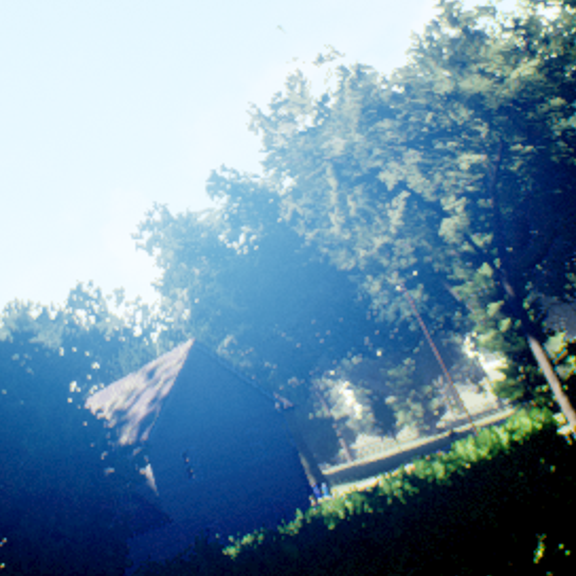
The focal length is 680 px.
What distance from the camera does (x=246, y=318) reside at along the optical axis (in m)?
82.1

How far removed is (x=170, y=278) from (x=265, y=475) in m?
40.1

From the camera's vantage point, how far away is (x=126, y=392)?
41.3m

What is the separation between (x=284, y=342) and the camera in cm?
7930

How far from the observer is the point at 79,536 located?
42.8 feet

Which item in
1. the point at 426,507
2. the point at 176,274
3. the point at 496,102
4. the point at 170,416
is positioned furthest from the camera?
the point at 176,274

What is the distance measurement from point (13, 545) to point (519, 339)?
51802 mm

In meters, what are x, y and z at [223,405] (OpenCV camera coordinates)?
(-3.90, 6.31, 40.00)

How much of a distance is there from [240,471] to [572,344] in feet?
108

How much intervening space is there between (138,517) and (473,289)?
35960mm

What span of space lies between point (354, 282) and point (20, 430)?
6608 cm

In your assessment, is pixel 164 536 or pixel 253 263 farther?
pixel 253 263

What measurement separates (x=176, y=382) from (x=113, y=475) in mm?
23726

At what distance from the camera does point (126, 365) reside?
7896 centimetres

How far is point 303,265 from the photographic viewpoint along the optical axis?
260ft

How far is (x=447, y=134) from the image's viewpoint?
33.7 metres

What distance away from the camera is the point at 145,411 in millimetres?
36994

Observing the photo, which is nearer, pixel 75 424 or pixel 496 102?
pixel 75 424

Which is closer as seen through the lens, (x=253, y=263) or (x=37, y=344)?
(x=37, y=344)

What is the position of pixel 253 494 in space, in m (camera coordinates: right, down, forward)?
(-2.27, 10.48, 39.10)

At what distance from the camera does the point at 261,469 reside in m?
40.3

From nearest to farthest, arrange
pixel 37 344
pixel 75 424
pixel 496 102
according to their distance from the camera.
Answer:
pixel 75 424 → pixel 37 344 → pixel 496 102

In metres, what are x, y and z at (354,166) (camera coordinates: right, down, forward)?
(3.24, -6.27, 35.52)
